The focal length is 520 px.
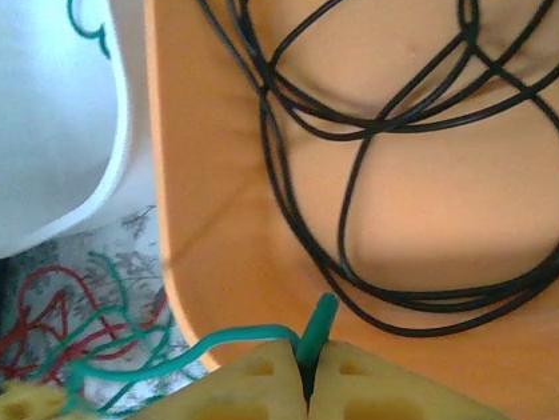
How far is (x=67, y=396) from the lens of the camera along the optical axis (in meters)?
0.24

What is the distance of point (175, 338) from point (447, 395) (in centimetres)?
23.7

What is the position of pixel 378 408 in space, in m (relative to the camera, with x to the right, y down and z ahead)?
(0.014, 0.027, 0.074)

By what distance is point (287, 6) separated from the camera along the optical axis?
0.23m

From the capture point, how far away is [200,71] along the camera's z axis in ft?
0.69

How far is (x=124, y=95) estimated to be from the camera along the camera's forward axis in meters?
0.21

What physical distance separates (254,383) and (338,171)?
15.4 cm

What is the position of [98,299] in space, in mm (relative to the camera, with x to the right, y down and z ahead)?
(-112, 55, 330)

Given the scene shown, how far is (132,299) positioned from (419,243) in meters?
0.18

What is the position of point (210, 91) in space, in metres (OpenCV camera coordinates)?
(-0.028, -0.049, 0.213)

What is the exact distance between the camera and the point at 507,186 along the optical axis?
0.18 meters

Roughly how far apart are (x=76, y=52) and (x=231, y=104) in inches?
6.30

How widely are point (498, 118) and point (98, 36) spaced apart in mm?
240

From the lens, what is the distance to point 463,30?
0.595ft

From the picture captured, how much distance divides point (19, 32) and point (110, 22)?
0.592 feet

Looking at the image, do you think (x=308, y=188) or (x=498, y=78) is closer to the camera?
(x=498, y=78)

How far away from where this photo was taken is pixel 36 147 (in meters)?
0.34

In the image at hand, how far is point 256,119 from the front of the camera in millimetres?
233

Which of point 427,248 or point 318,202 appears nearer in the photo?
point 427,248

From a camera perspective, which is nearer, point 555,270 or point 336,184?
point 555,270

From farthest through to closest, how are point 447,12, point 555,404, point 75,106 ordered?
1. point 75,106
2. point 447,12
3. point 555,404

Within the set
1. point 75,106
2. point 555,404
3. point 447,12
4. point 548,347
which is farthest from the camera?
point 75,106

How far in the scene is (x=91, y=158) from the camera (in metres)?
0.32
